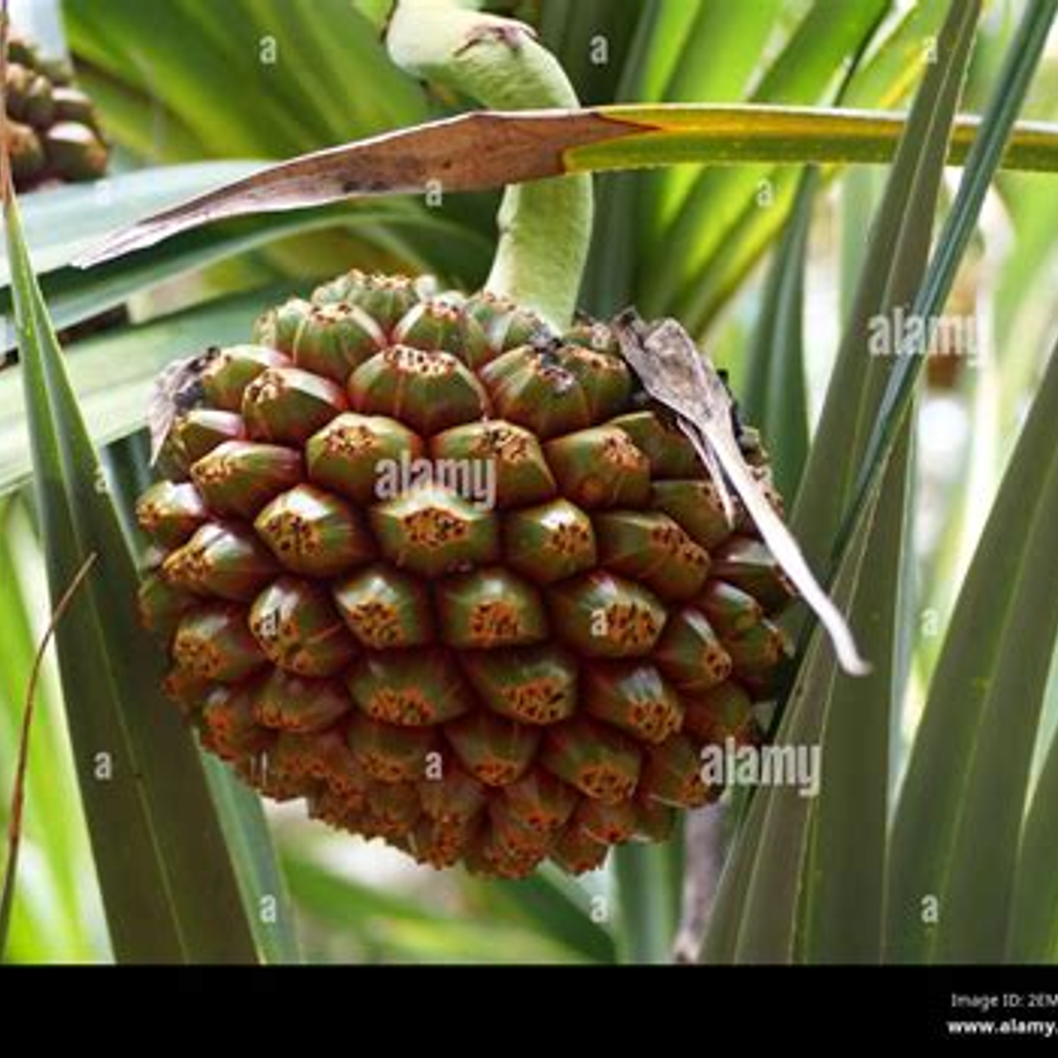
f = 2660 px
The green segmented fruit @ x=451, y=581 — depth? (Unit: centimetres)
The camera is 69.8 cm from the green segmented fruit @ x=451, y=581.
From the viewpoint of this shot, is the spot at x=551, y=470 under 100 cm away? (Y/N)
Y.
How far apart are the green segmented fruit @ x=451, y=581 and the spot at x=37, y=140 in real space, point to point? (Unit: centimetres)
23.1 cm
